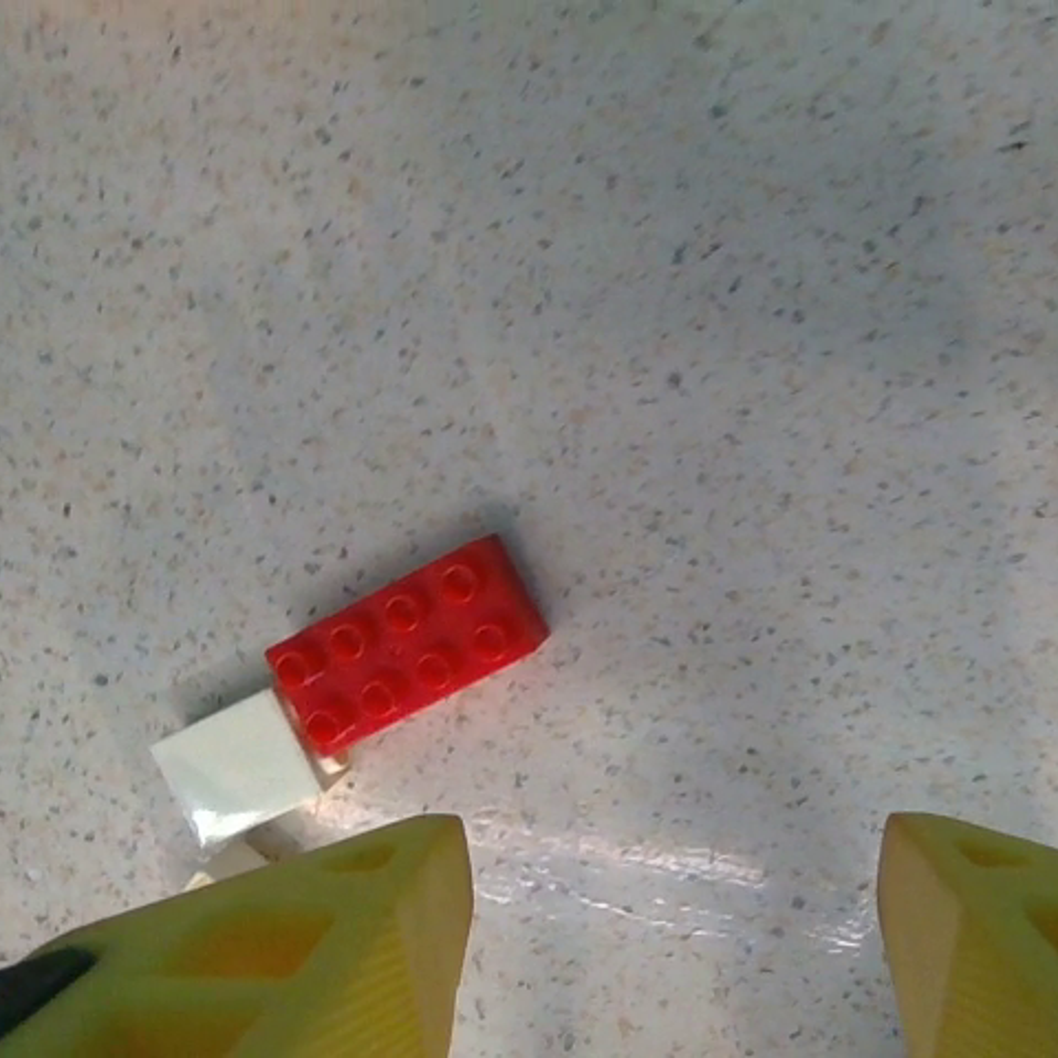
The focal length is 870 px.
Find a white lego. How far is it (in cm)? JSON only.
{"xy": [239, 770], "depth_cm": 22.5}
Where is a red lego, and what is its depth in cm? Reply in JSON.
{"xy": [459, 618], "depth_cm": 21.4}
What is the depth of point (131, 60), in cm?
22.5
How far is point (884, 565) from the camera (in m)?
0.224
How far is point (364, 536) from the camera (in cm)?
23.2
